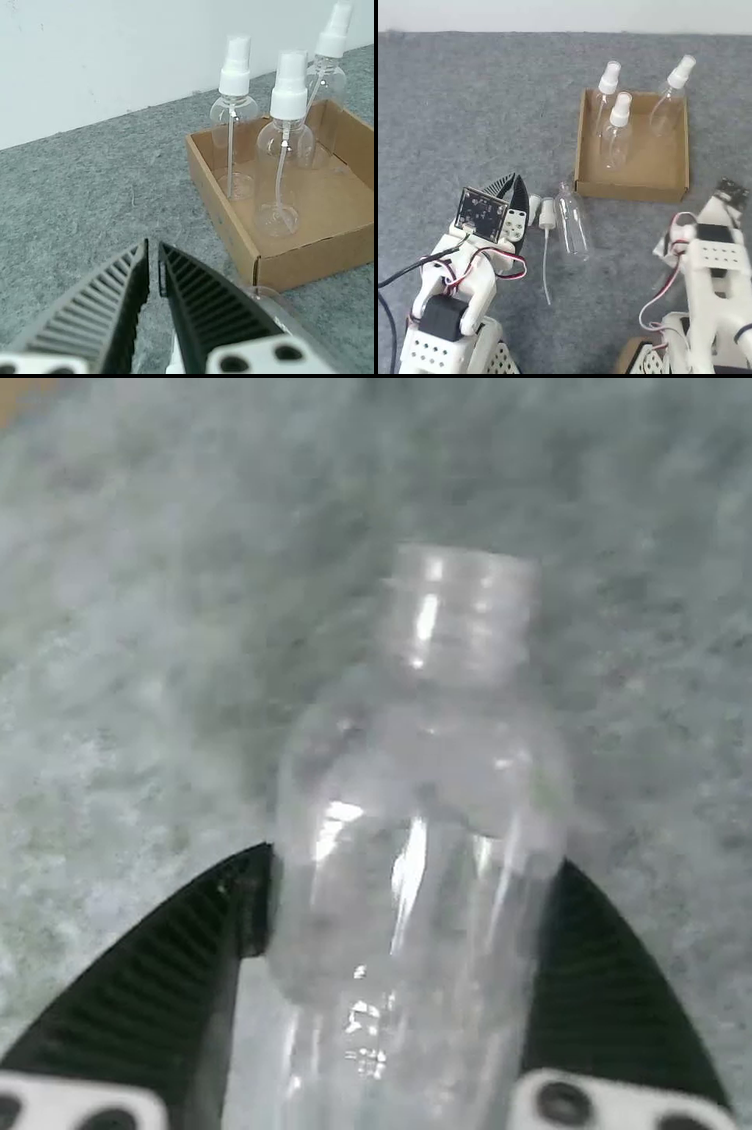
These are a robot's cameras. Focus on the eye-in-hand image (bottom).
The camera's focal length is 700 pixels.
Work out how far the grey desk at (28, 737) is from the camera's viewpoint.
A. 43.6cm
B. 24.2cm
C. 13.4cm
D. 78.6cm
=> C
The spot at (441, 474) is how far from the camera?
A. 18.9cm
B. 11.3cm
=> B
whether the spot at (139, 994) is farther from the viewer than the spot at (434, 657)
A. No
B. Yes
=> A
